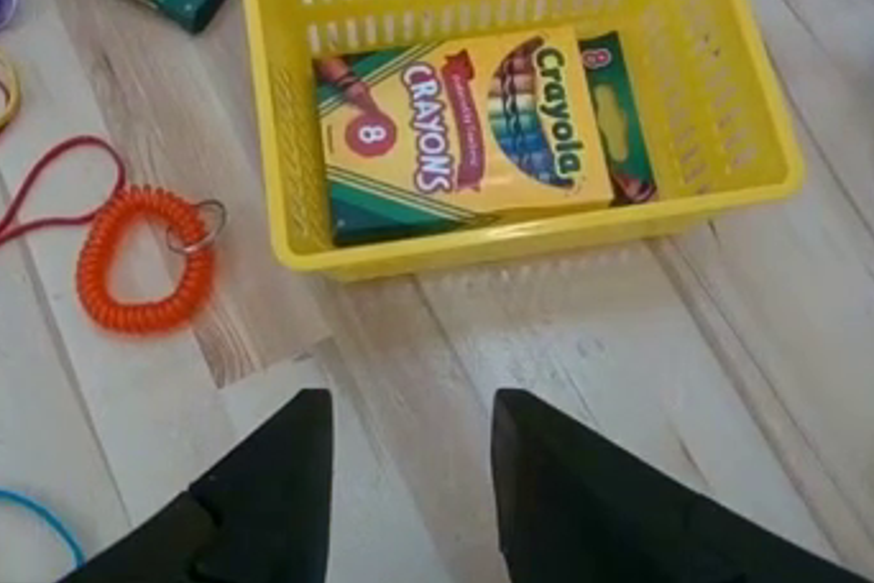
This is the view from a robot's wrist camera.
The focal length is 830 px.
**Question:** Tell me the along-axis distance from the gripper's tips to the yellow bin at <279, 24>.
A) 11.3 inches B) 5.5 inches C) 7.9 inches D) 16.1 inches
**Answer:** C

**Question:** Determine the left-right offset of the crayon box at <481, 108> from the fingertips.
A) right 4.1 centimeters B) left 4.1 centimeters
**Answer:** A

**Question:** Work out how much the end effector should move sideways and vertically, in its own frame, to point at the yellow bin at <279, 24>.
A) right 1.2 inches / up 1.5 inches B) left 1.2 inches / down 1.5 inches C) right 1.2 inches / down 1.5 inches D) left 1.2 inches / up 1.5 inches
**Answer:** D

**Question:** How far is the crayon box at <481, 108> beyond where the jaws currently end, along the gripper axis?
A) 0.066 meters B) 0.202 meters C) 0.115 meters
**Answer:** B

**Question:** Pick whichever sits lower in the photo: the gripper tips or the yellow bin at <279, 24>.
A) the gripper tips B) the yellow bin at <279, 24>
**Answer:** A

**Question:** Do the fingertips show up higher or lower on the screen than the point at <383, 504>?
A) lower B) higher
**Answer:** B

